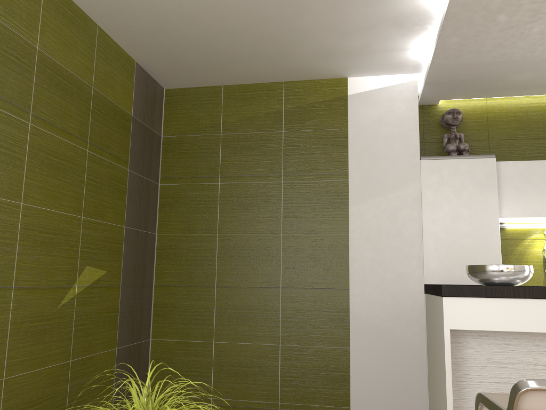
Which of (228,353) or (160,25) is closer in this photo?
(160,25)

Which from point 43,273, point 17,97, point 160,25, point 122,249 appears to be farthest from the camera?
point 122,249

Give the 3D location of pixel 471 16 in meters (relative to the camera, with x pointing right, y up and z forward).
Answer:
(1.15, 1.09, 2.73)

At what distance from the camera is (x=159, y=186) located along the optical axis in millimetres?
3950

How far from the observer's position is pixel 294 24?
119 inches

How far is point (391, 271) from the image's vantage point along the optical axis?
11.5 ft

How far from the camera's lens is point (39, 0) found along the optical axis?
2508mm

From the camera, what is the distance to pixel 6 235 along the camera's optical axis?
2257mm

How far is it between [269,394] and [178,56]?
2590mm

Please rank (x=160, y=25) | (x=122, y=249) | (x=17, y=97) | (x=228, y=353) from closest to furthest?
(x=17, y=97) < (x=160, y=25) < (x=122, y=249) < (x=228, y=353)

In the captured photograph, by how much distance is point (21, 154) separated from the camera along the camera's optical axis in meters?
2.36

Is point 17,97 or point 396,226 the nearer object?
point 17,97

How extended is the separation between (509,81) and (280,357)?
2717 millimetres

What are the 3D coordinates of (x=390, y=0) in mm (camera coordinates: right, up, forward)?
(681, 1185, 2739)

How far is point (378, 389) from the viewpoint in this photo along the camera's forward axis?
3383mm

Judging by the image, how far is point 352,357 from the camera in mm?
3452

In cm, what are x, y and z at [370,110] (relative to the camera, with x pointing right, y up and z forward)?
(77, 74, 371)

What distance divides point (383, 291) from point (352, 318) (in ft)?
1.01

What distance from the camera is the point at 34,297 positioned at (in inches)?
96.3

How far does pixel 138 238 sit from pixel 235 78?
58.6 inches

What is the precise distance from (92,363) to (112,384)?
12.3 inches

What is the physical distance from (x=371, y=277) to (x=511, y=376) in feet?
4.52

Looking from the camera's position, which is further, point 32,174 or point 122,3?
point 122,3
